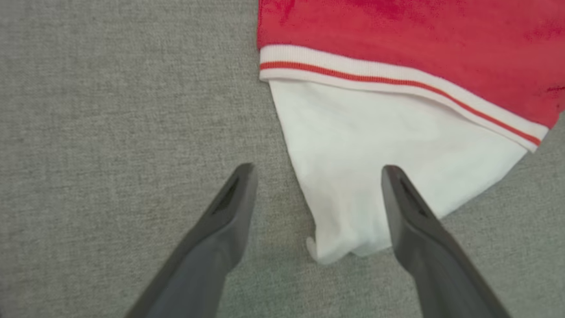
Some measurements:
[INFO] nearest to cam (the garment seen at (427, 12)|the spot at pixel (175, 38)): The spot at pixel (175, 38)
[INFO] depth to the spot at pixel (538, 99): 6.5 inches
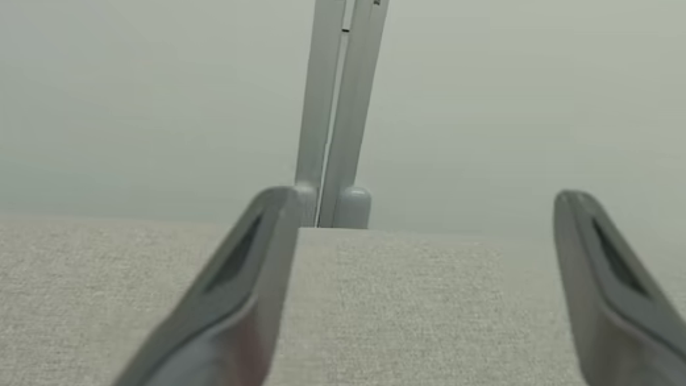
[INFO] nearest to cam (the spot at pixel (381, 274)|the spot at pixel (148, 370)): The spot at pixel (148, 370)
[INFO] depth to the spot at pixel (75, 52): 26.9 inches
